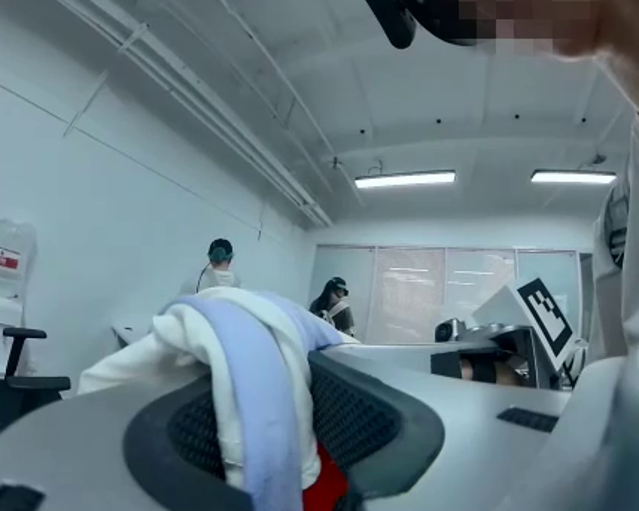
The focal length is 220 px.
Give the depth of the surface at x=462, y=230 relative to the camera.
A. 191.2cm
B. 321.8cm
B
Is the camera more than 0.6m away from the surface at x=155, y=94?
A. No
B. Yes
B
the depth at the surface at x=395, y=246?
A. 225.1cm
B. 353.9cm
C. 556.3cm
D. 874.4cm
B
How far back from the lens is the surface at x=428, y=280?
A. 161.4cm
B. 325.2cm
B
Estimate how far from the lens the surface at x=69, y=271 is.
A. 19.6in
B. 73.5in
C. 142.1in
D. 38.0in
D
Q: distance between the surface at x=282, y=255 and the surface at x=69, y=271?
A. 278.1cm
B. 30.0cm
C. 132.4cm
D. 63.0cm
A
